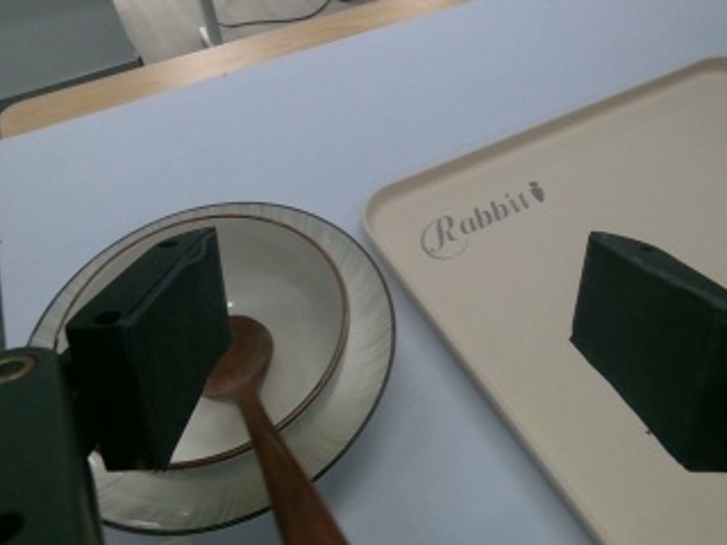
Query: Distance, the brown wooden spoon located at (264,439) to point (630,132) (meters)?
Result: 0.358
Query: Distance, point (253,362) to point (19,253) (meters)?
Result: 0.214
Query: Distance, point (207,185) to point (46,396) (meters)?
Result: 0.313
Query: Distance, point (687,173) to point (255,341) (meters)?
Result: 0.318
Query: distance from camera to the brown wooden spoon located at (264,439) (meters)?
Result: 0.156
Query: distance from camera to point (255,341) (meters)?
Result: 0.229
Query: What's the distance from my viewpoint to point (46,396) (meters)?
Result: 0.064
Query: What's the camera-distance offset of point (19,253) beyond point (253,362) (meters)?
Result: 0.106
